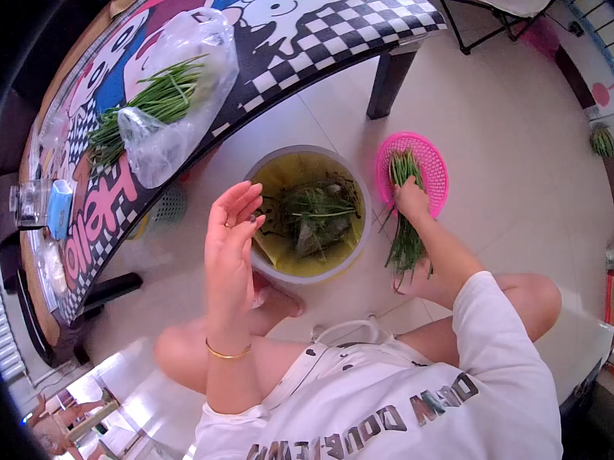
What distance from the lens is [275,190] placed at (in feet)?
1.758

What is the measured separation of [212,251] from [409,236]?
1.655ft

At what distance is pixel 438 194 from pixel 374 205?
7.85 inches

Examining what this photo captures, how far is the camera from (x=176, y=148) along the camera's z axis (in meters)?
0.261

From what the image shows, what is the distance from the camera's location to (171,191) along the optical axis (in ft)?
2.187

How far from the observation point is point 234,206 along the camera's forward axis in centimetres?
27.4

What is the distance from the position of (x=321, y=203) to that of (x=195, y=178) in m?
0.509

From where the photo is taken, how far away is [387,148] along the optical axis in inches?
24.93

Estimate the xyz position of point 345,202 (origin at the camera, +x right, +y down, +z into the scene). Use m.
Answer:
(0.091, -0.065, 0.553)

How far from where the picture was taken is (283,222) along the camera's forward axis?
589mm

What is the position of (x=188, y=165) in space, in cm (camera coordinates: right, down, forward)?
(-18.9, -10.1, 32.9)

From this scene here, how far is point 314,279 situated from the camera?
0.440 meters

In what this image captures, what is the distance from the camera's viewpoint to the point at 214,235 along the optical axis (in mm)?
243

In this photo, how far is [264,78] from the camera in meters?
0.267

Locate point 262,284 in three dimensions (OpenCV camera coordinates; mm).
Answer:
(-140, 168, 707)
